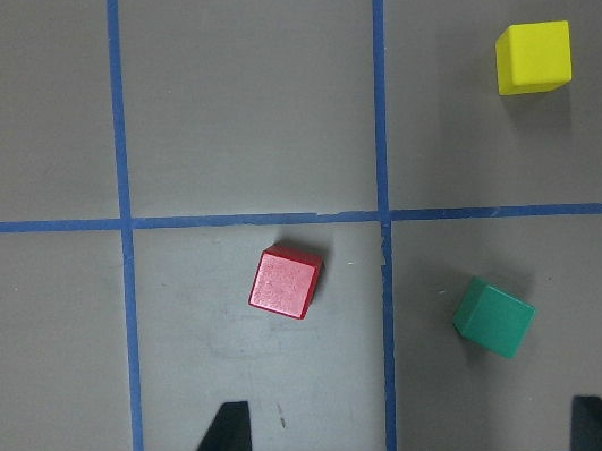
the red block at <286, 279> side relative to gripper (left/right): left
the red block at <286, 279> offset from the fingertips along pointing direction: 27.8cm
